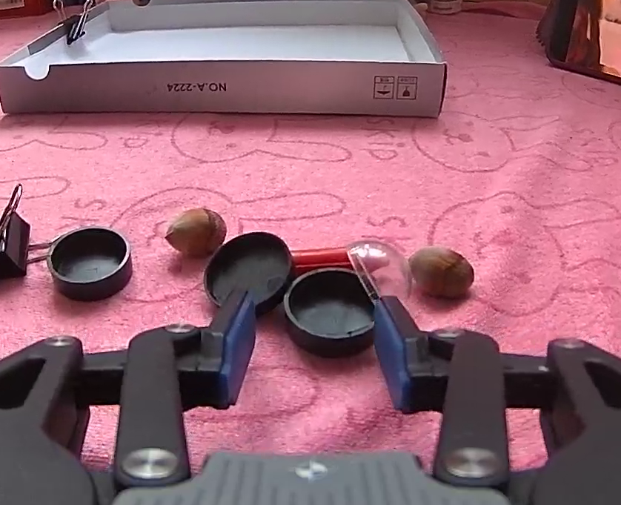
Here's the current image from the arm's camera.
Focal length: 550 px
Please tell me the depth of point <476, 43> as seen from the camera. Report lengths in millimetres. roughly 476 mm
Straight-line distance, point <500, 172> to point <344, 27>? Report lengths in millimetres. roughly 291 mm
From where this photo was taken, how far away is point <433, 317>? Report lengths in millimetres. roughly 193 mm
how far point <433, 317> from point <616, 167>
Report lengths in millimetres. roughly 171 mm
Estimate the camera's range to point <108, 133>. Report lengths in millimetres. roughly 311 mm
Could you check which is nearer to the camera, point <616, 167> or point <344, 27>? point <616, 167>
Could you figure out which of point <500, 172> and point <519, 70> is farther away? point <519, 70>
